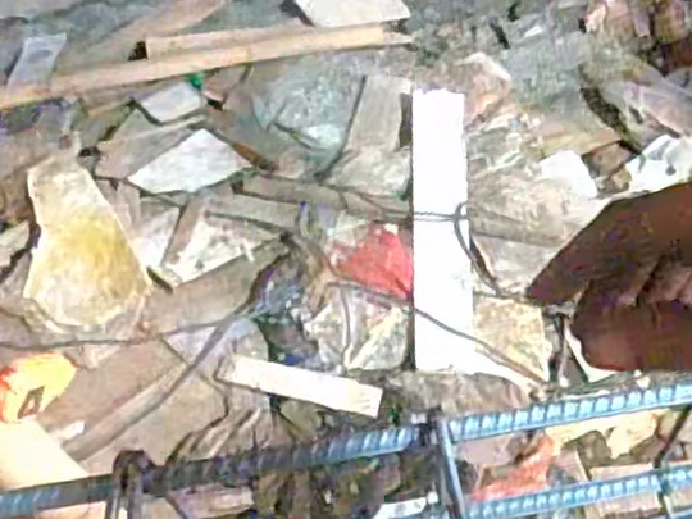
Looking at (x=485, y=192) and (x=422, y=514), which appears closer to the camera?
(x=422, y=514)

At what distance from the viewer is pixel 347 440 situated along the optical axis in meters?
1.347

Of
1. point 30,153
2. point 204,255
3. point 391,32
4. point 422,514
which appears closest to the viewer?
point 422,514

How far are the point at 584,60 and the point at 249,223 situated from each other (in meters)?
0.844

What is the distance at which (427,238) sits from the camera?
58.90 inches

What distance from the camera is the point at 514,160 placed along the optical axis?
1632 mm

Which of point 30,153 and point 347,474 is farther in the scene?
point 30,153

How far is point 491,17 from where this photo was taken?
6.555 feet

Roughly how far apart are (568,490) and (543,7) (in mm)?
1148

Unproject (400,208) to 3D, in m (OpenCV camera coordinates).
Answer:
(0.099, -0.093, 1.534)

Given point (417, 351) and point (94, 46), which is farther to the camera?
point (94, 46)

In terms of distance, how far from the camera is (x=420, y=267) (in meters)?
1.472

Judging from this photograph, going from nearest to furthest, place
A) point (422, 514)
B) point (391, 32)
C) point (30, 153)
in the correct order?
point (422, 514) → point (30, 153) → point (391, 32)

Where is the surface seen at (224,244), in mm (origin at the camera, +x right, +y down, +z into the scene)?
(-205, -27, 1494)

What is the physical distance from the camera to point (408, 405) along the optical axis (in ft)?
4.467

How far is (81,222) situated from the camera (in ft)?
4.661

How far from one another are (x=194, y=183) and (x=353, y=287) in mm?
360

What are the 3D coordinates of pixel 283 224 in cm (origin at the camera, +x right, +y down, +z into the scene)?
(-10.9, -6.2, 153.9)

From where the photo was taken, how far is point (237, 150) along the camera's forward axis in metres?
1.635

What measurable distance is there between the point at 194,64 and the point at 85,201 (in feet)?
1.685

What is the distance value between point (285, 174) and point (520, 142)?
473mm

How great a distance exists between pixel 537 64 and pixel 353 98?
17.29 inches

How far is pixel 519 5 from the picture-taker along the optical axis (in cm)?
196.3
